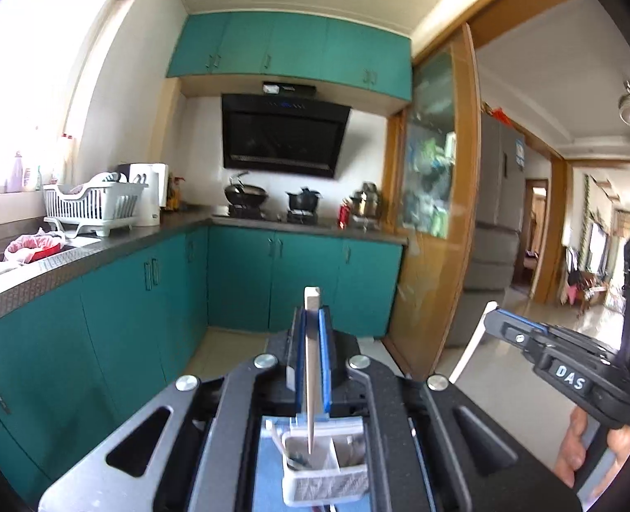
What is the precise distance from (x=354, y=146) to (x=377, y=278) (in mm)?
1119

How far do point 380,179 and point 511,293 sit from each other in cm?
331.6

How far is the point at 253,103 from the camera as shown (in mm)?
1446

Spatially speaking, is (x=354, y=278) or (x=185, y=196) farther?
(x=185, y=196)

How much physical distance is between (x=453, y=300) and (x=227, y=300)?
4.388 ft

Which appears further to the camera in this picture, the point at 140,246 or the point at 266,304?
the point at 266,304

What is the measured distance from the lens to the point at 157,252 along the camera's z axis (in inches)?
32.01

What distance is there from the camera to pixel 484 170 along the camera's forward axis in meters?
1.42

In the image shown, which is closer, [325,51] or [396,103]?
[325,51]

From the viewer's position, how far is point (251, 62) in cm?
130.6

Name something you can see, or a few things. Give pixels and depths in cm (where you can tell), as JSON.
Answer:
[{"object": "pale chopstick", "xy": [312, 356]}, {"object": "white utensil caddy", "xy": [325, 476]}, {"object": "dark counter", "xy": [179, 227], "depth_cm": 99.3}]

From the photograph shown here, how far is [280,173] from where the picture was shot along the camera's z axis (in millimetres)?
1928

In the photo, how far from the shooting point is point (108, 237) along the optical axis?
583 millimetres

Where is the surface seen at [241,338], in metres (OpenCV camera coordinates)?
(-0.488, 0.556, 1.585)

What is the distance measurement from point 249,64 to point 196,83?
0.45 metres

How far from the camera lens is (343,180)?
2.02 meters

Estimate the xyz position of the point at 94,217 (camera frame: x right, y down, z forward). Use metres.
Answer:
(-0.683, -0.112, 0.554)

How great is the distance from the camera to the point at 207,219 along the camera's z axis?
54.04 inches
